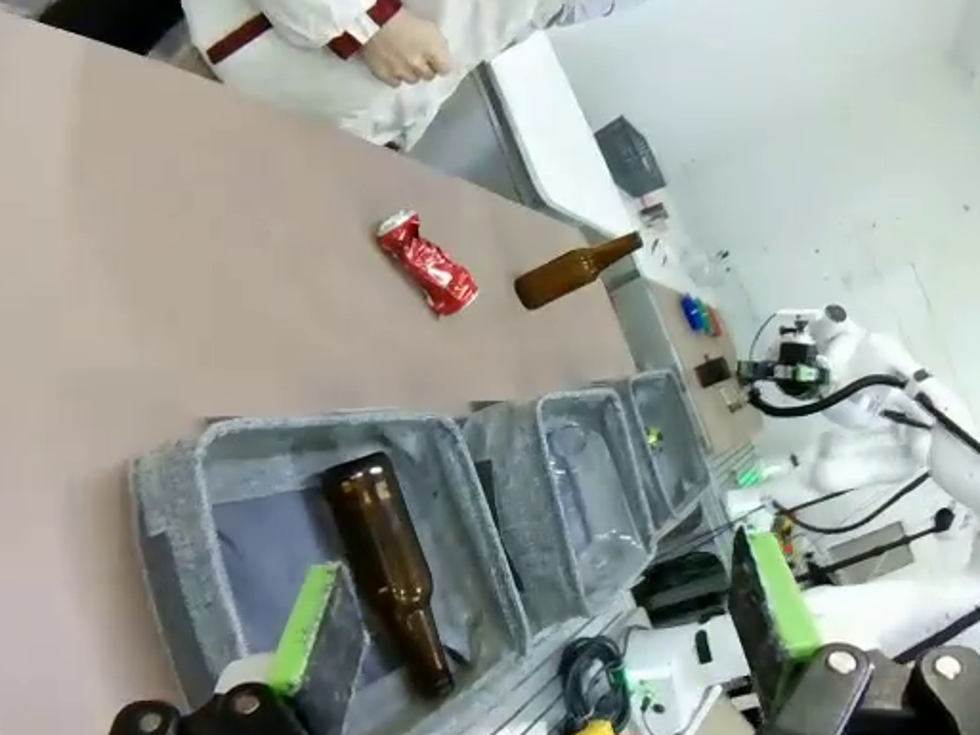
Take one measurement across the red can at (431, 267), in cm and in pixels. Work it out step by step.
True size ≈ 12.6 cm
Edges: (390, 218), (463, 306)
Size in pixels = √((463 - 390)² + (306 - 218)²) = 114 px
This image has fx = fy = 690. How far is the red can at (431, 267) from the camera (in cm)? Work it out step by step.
Distance from the camera = focal length · true size / size in pixels = 690 · 12.6 / 114 = 76.3 cm
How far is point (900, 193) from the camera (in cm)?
323.6
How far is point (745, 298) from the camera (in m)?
3.697
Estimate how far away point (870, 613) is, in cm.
91.6
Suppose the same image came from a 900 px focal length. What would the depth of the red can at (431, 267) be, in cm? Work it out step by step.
Distance from the camera = focal length · true size / size in pixels = 900 · 12.6 / 114 = 99.5 cm
